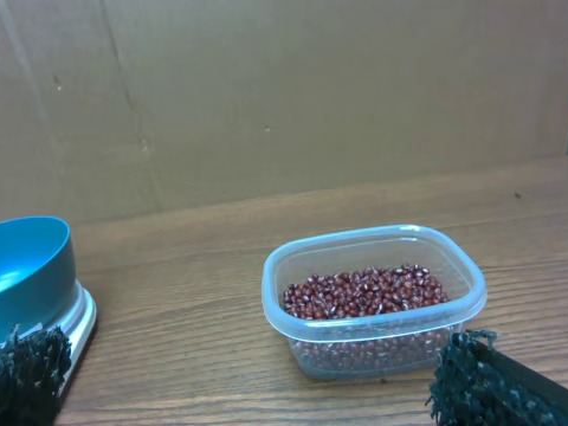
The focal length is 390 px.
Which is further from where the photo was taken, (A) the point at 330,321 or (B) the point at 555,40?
(B) the point at 555,40

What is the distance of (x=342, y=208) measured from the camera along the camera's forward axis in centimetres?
56.3

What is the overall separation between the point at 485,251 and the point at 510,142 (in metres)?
0.289

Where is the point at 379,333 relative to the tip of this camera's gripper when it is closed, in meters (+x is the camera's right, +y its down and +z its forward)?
(0.068, 0.044, 0.160)

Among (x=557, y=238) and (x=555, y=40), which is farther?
(x=555, y=40)

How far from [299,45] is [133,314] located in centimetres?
41.5

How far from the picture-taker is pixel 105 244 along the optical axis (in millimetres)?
554

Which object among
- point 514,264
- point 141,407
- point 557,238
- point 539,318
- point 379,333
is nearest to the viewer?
point 379,333

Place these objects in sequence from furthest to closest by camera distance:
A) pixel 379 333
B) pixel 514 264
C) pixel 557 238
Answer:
1. pixel 557 238
2. pixel 514 264
3. pixel 379 333

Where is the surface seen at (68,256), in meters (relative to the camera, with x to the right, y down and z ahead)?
(-0.202, 0.041, 0.345)

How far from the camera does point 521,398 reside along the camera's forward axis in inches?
2.77

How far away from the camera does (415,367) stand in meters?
0.295

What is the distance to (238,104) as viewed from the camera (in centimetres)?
57.0

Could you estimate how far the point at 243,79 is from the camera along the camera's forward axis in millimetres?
555

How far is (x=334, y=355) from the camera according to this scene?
0.908 feet

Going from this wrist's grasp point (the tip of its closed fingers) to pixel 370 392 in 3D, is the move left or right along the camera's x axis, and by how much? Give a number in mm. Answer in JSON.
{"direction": "right", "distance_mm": 71}

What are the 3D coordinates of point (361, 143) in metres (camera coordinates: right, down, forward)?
(0.121, -0.109, 0.614)

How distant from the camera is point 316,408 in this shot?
11.14 inches

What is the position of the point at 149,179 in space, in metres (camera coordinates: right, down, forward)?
(-0.219, -0.055, 0.612)

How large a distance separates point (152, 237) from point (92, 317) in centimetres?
19.5

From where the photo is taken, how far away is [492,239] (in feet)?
1.477

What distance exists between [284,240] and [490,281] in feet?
0.764

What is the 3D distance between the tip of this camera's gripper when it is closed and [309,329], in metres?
0.170

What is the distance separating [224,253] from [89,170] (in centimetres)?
28.6

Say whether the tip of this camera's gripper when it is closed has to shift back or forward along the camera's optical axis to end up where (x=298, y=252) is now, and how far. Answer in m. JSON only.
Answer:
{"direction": "forward", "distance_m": 0.252}

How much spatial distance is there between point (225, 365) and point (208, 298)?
3.85 inches

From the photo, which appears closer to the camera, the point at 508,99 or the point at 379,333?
the point at 379,333
